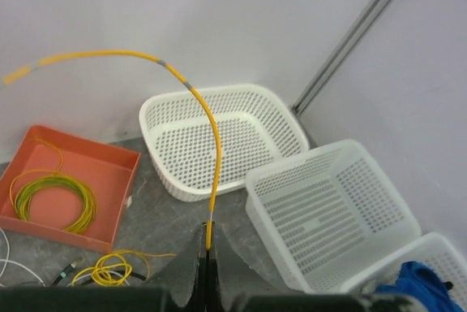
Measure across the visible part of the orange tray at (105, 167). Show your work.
True size ≈ 19.2 cm
Edge pixels: (46, 238), (74, 136)
Size in the image = √((74 − 46)² + (238 − 136)²) = 106 px
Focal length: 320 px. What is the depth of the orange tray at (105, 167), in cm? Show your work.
Depth = focal length × true size ÷ size in the image = 320 × 19.2 ÷ 106 = 58.0 cm
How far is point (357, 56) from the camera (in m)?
0.75
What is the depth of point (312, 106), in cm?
90.1
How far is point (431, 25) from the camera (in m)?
0.61
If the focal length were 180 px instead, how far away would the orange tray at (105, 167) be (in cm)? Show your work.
Depth = focal length × true size ÷ size in the image = 180 × 19.2 ÷ 106 = 32.6 cm
